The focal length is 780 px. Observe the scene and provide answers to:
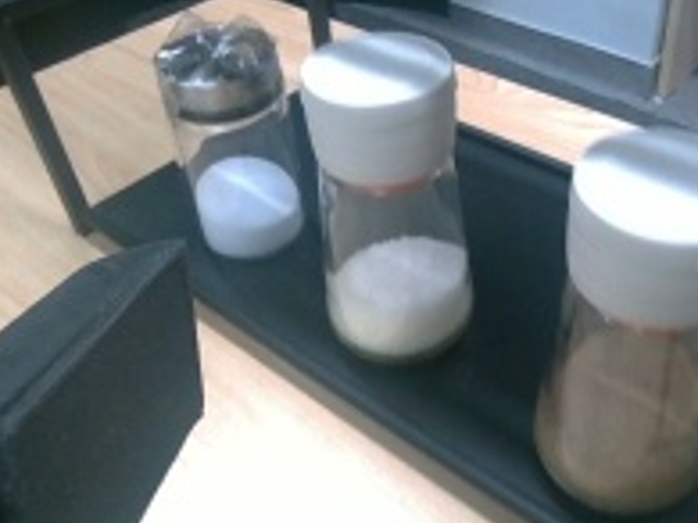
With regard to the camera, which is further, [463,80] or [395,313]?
[463,80]

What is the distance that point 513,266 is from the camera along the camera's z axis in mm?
395

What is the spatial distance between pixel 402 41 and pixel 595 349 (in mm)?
138

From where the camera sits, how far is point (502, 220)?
1.387ft

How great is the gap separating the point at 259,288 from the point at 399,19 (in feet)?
5.919

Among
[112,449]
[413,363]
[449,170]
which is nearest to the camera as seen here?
[112,449]

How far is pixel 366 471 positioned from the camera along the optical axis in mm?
333

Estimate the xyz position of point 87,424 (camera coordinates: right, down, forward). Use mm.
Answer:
(-23, 15, 76)

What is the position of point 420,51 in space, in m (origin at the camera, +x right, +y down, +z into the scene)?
(0.027, -0.079, 0.290)

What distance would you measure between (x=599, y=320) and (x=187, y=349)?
0.173 metres

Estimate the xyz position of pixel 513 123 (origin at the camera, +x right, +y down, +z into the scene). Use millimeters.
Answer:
(114, -95, 525)

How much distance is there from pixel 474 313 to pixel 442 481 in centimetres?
8.5

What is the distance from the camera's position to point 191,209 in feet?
1.521

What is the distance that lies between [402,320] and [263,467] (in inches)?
3.34

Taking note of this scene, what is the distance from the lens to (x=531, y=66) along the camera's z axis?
1902 mm

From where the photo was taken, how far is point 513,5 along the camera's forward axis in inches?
77.57

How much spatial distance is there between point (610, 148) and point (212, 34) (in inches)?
8.53

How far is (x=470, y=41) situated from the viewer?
6.647 ft

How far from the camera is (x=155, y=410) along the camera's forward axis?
90mm

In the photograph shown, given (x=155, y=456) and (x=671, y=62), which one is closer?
(x=155, y=456)

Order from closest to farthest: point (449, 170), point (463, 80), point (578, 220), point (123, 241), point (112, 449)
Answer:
1. point (112, 449)
2. point (578, 220)
3. point (449, 170)
4. point (123, 241)
5. point (463, 80)

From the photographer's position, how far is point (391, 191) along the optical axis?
0.296 meters

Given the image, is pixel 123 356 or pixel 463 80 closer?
pixel 123 356
